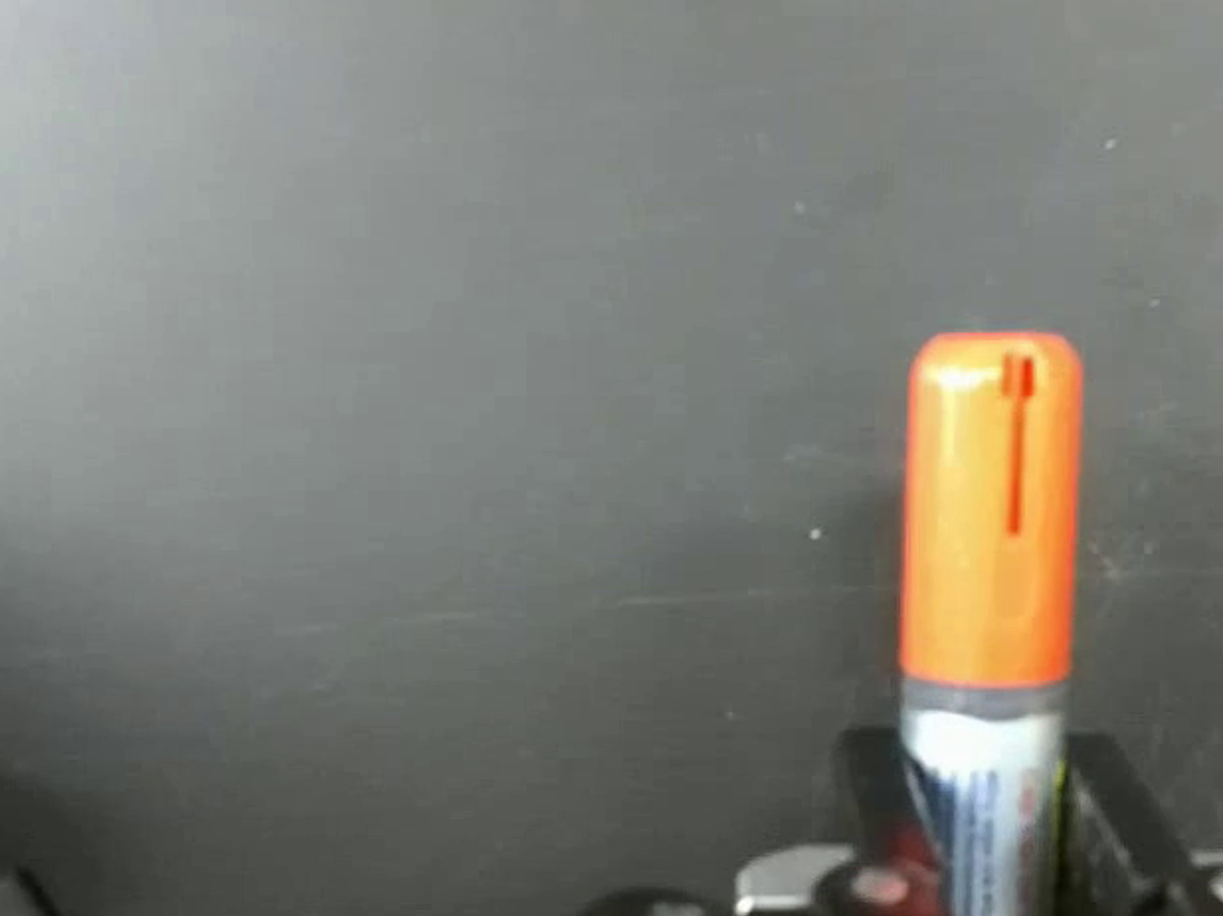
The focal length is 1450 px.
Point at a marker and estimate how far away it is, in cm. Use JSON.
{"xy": [994, 380], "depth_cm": 14.9}
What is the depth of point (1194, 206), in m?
0.191
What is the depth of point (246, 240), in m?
0.198
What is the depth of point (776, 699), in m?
0.208
